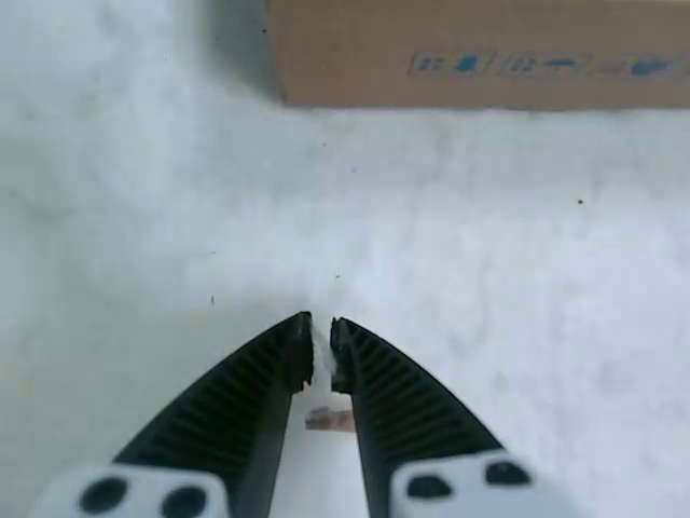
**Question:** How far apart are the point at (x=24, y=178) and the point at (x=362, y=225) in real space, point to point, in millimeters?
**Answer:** I get 106 mm.

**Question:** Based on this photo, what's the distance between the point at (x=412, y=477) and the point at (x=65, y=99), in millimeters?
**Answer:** Best guess: 151 mm.

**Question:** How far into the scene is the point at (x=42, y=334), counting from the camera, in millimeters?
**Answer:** Roughly 147 mm from the viewpoint.

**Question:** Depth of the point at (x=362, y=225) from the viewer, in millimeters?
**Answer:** The depth is 160 mm.

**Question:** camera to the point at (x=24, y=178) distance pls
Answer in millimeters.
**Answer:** 150 mm or so.

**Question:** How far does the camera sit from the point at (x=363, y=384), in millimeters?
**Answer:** I'd estimate 108 mm.

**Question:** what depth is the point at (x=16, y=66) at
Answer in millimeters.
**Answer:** Roughly 153 mm.

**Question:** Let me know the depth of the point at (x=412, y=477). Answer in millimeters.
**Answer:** About 78 mm.

